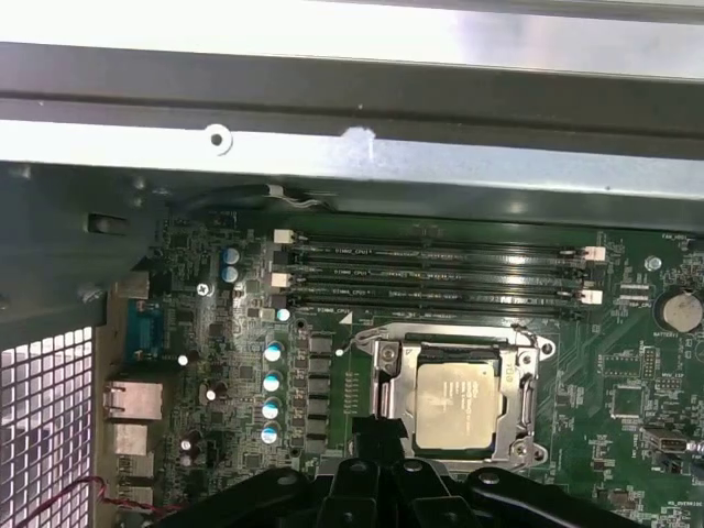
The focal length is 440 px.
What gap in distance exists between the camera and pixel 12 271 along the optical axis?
105 mm

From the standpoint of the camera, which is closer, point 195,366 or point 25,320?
point 25,320

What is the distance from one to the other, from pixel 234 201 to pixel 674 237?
22.5 cm

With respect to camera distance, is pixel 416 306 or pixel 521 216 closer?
pixel 521 216

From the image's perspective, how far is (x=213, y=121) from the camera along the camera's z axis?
0.071 meters

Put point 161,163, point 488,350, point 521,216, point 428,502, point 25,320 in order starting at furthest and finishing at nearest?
point 488,350, point 521,216, point 25,320, point 428,502, point 161,163

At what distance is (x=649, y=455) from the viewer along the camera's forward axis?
22.9 cm

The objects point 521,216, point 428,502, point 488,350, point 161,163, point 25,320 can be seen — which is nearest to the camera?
point 161,163

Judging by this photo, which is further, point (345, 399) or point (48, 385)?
point (345, 399)

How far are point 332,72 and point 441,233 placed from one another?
16.0 cm

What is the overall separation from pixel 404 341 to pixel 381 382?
24 millimetres

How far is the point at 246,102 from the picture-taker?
0.231 feet

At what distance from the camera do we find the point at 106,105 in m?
0.071

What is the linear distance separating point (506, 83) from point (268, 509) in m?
0.098

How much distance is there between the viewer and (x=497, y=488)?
106 mm

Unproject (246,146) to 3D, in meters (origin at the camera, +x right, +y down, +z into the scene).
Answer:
(-0.017, -0.020, 0.071)

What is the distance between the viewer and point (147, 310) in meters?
0.220

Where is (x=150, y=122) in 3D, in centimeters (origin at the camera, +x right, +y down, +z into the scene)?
(-3.3, -2.4, 7.1)

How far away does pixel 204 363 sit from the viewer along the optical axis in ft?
0.736

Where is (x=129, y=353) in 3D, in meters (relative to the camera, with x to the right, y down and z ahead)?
(-0.109, 0.041, 0.212)

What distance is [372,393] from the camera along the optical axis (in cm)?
22.0

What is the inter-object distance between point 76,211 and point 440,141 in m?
0.108

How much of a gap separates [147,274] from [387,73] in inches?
6.52
